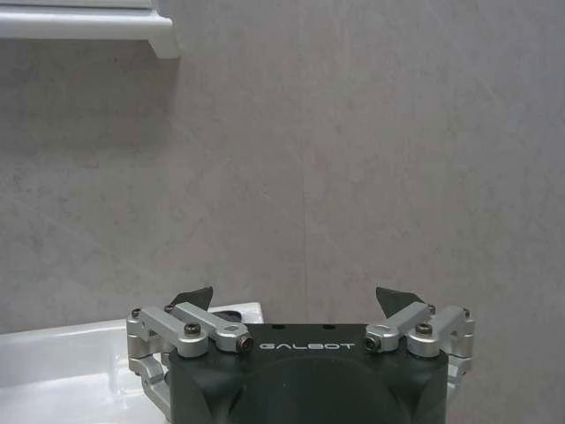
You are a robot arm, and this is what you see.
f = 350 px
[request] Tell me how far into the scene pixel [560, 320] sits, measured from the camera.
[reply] Around 69.2 cm.
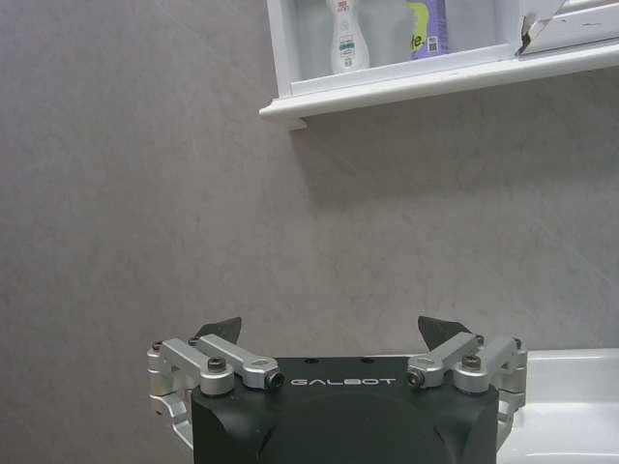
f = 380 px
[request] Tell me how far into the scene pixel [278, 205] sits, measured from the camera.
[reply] Around 60.0 cm.
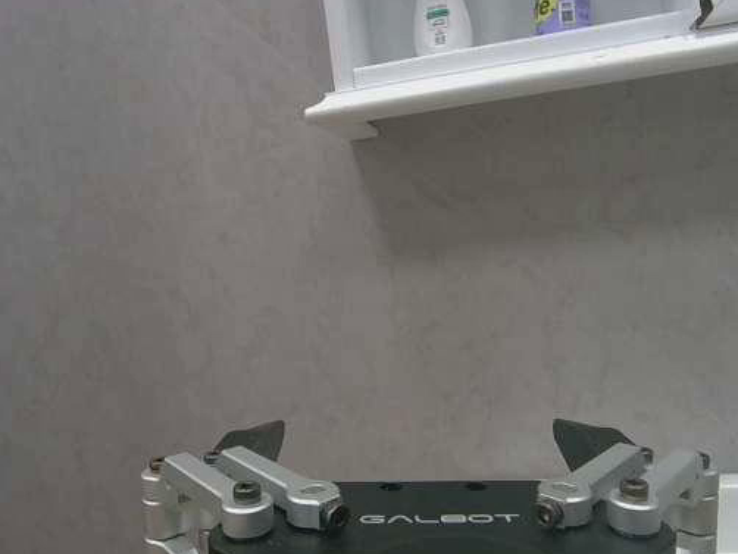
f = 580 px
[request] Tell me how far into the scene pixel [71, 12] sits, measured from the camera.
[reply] Around 64.8 cm.
